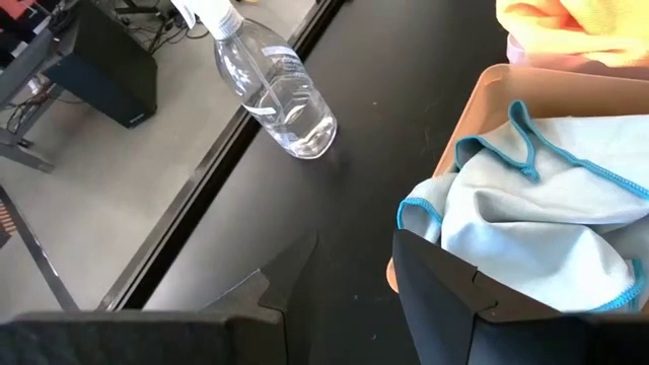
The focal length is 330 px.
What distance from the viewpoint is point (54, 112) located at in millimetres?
2825

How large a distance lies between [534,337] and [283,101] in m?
0.35

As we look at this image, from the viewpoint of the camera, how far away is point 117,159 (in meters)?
2.17

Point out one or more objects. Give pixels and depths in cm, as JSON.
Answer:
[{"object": "blue-grey towel", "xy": [549, 219], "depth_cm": 23.8}, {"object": "tan basket", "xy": [487, 96], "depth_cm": 34.7}]

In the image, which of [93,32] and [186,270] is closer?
[186,270]

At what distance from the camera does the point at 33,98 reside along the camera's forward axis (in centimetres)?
239.7

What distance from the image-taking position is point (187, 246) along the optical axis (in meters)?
0.48

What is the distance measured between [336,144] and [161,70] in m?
2.48

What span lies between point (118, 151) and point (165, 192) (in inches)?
26.77

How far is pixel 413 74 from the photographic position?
17.62 inches

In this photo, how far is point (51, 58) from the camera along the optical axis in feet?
5.83

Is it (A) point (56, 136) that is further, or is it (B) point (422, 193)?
(A) point (56, 136)

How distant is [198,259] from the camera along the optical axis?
46.1 cm

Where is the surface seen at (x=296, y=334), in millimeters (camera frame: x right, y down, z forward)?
(-6, 31, 68)

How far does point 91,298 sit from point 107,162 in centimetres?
92.3

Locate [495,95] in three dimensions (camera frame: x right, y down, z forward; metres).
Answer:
(0.180, -0.096, 0.350)

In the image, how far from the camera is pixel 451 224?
0.25 meters

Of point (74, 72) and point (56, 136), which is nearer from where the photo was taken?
point (74, 72)
